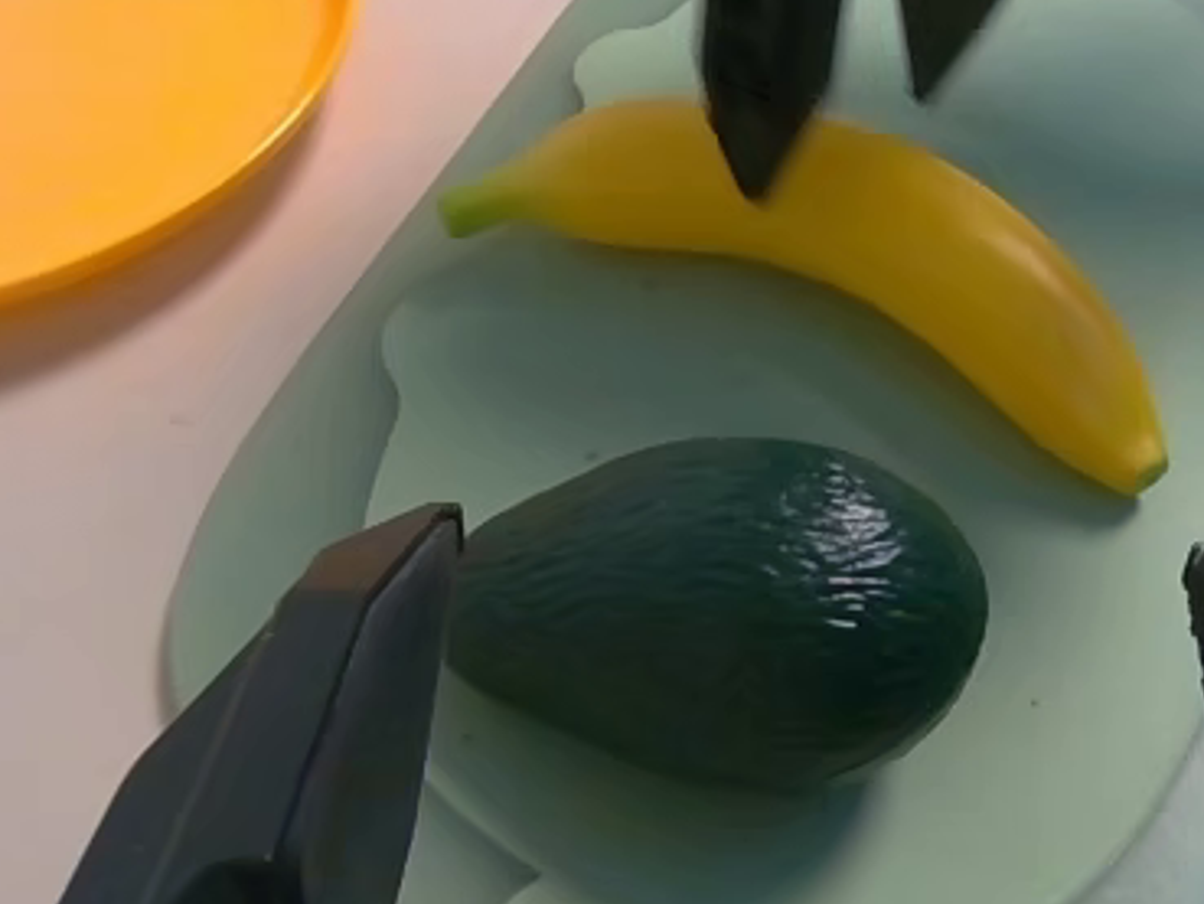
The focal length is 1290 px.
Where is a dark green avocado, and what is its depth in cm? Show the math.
Position in the image: (729, 611)
Edges: (694, 774), (747, 439)
Apparent span = √((747 - 694)² + (774 - 439)²) = 339 px
True span ≈ 5.1 cm
Depth = focal length · true span / apparent span = 1290 · 5.1 / 339 = 19.4 cm
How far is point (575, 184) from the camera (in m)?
0.273
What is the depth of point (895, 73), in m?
0.337
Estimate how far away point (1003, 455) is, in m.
0.268
